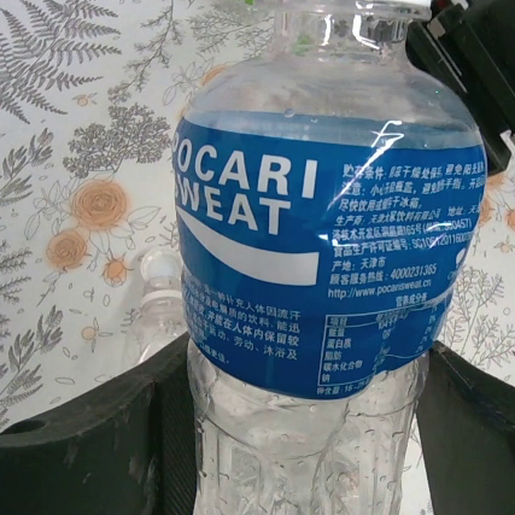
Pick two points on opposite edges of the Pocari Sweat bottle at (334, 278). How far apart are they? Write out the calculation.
Physical size ~ 5.3 cm
Edge pixels: (185, 278), (454, 278)
Apparent size = 454 - 185 = 269 px
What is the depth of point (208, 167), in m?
0.077
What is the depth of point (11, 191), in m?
0.348
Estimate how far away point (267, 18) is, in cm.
42.6
